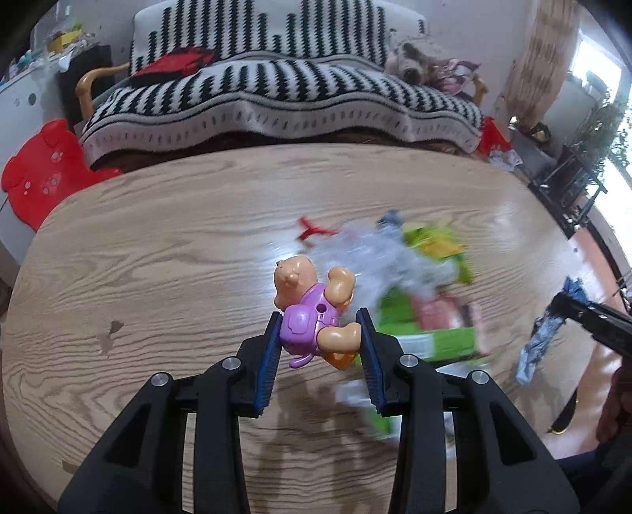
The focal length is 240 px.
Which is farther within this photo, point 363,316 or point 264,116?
point 264,116

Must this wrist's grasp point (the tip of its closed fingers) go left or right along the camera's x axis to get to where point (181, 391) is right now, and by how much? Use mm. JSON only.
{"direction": "left", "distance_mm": 46}

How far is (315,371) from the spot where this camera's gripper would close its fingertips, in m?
0.08

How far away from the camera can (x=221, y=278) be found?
0.741 feet

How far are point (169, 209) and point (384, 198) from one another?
294 mm

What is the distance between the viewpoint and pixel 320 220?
28.5cm

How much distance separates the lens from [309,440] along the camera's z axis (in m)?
0.15

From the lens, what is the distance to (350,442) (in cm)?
15.1

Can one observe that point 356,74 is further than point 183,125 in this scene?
Yes

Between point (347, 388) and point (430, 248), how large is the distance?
14.7cm

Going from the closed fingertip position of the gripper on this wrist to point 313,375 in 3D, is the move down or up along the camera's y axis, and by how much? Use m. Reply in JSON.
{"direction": "down", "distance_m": 0.063}

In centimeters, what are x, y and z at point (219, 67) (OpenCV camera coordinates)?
(-35.7, -68.6, 63.1)

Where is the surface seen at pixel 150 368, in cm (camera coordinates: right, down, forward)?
(-14.9, 10.0, 16.1)

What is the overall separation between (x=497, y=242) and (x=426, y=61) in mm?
927

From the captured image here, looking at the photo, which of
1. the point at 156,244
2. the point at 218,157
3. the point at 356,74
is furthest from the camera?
the point at 356,74

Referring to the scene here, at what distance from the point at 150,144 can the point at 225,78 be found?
317 millimetres

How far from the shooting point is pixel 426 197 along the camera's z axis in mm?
343

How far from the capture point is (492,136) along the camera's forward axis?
156.4cm

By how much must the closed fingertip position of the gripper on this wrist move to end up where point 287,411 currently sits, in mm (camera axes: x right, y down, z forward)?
(-23, 88, 32)

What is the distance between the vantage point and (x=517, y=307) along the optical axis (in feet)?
0.79

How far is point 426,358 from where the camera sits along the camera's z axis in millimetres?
145

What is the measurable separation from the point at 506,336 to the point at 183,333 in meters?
0.35

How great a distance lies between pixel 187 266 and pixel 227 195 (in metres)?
0.11

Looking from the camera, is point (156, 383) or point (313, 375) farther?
point (313, 375)

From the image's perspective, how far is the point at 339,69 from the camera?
2.327ft

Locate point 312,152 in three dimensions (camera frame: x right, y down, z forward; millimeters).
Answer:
(-8, -172, 376)

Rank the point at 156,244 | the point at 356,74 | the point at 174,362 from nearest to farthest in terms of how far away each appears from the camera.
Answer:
the point at 174,362 < the point at 156,244 < the point at 356,74
